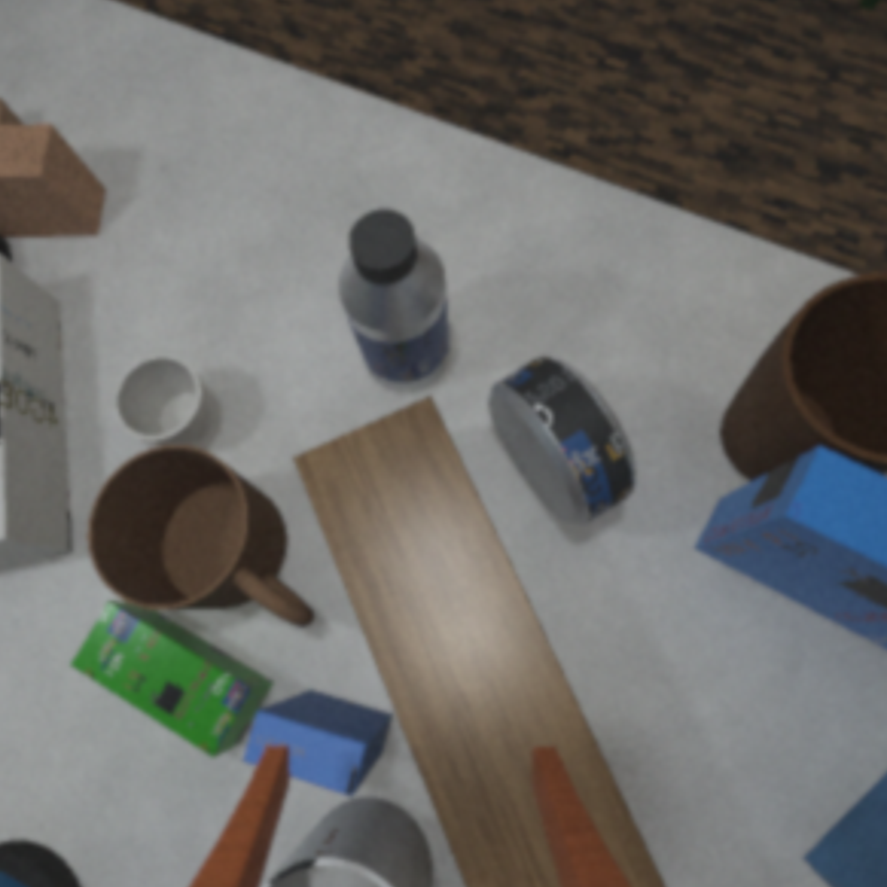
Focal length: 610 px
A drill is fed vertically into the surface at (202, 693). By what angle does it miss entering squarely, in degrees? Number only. 0
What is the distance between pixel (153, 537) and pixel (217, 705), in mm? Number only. 107
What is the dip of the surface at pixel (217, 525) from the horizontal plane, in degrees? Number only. 0
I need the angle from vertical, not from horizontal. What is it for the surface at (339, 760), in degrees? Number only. 89
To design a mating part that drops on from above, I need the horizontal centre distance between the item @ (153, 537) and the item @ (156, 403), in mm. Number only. 86
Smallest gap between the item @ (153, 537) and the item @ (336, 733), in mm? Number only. 34
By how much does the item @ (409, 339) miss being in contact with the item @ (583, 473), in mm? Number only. 40
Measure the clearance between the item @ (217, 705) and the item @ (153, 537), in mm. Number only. 13
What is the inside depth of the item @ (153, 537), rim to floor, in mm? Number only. 68
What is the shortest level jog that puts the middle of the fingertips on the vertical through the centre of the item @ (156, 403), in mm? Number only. 227
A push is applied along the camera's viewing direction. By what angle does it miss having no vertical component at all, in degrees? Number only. 73
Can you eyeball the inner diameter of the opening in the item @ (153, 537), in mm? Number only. 77
